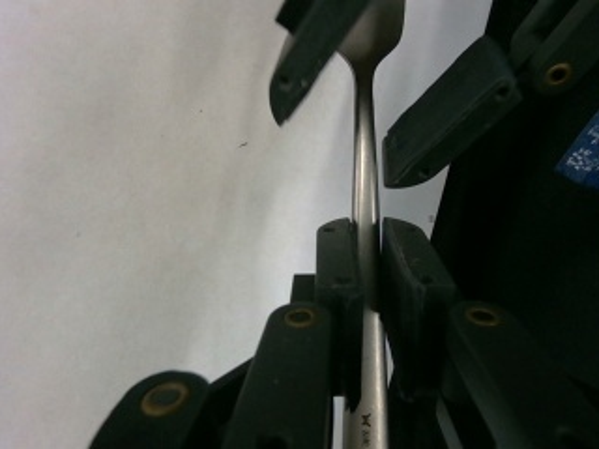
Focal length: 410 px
[INFO] distant one of the surface at column 92, row 232, the metal fork at column 364, row 141: The surface at column 92, row 232
